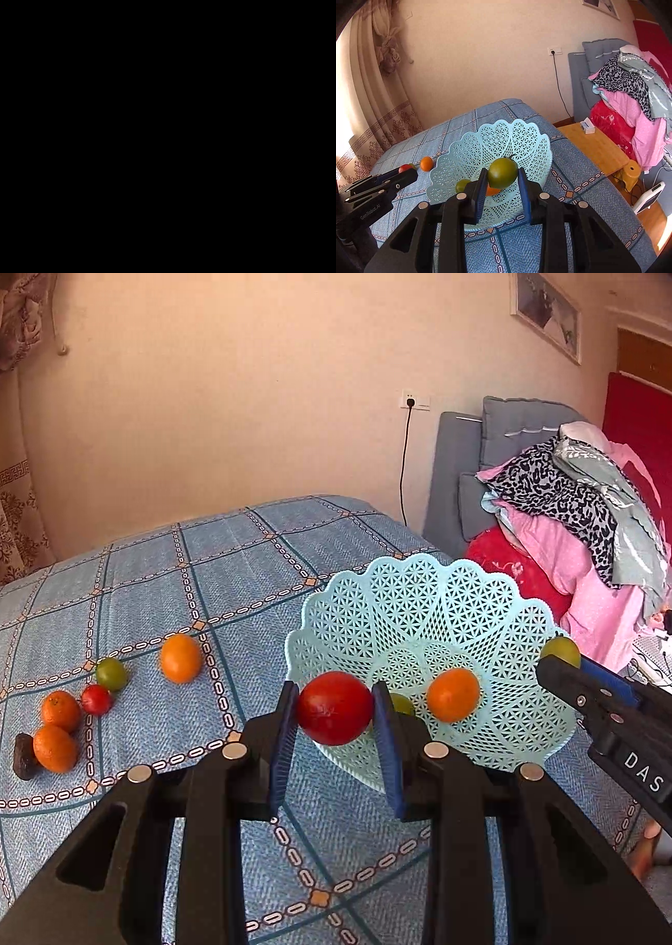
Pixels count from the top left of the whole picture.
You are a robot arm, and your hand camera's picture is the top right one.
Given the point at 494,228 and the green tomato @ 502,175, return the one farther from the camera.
My answer is the point at 494,228.
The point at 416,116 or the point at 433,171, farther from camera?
The point at 416,116 lies farther out.
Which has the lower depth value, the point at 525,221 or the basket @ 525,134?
The point at 525,221 is the nearer one.
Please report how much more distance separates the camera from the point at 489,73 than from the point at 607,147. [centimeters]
That's about 37.1 cm.
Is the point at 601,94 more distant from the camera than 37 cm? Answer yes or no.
Yes.
